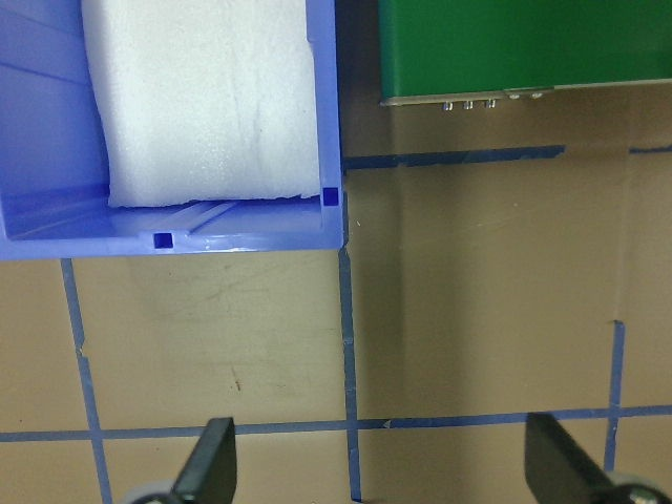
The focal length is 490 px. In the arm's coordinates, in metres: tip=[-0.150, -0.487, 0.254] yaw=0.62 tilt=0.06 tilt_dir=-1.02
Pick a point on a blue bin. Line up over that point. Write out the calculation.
Blue bin: pixel (57, 214)
Going straight down, the gripper lands at: (356, 268)
Gap right in the picture ≈ -0.198 m
Gap up in the picture ≈ 0.059 m
Picture right, in the arm's axes = (cos(yaw), sin(yaw)) = (cos(0.62), sin(0.62)) = (0.814, 0.581)
Picture up, in the arm's axes = (-sin(yaw), cos(yaw)) = (-0.581, 0.814)
Move = gap right · picture right + gap up · picture up = -0.198 · (0.814, 0.581) + 0.059 · (-0.581, 0.814) = (-0.195, -0.067) m
Target = tip + move = (-0.150, -0.487) + (-0.195, -0.067) = (-0.345, -0.554) m
Length of the move = √((-0.195)² + (-0.067)²) = 0.206 m
Lined up already (within 0.02 m)? 0.206 ≥ 0.02, so no
